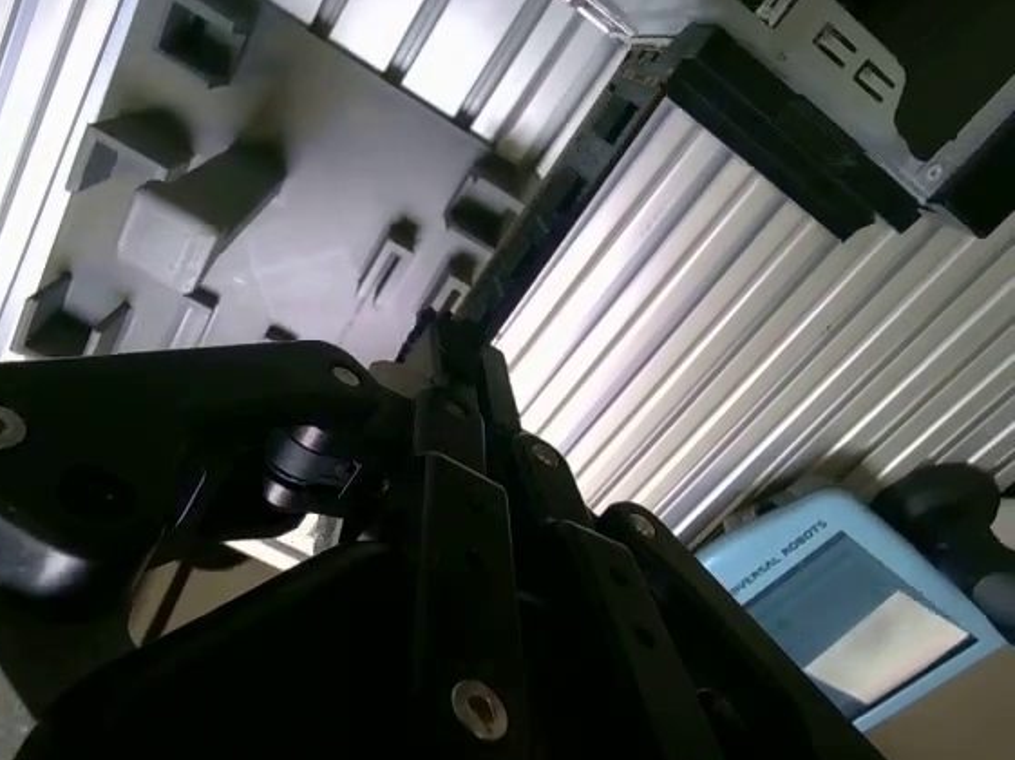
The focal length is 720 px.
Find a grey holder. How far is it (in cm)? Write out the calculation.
Position in the image: (180, 225)
Opposite edges: (169, 181), (234, 236)
Size in pixels = √((234 − 169)² + (236 − 181)²) = 85 px
True size ≈ 2.8 cm
Distance = focal length × true size / size in pixels = 720 × 2.8 / 85 = 23.7 cm
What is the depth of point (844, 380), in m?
0.417
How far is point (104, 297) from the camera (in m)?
0.385
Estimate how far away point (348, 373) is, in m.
0.111
